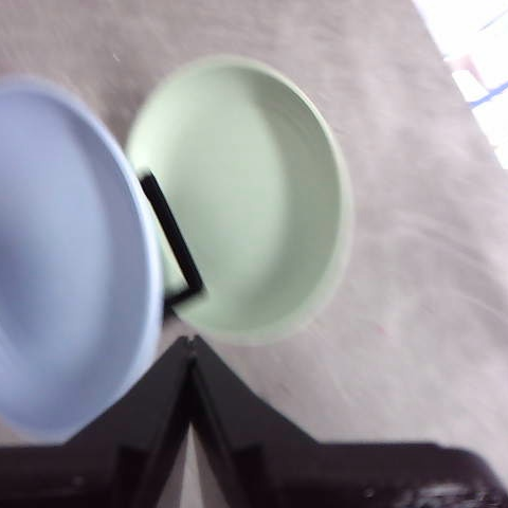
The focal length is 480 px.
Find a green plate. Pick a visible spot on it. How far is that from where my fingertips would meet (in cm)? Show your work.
Where the fingertips would meet: at (192, 369), depth ≈ 12.3 cm
Green plate: at (240, 152), depth ≈ 35.8 cm
Forward = object depth − fingertip depth = 35.8 − 12.3 = 23.5 cm
Right of the fingertips ≈ 3.8 cm
Down from the fingertips ≈ -10.5 cm
Total distance = √(forward² + right² + down²) = √(23.5² + 3.8² + (-10.5)²) = 26.0 cm
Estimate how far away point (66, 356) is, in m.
0.290
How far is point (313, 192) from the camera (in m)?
0.313
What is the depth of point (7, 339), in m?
0.321
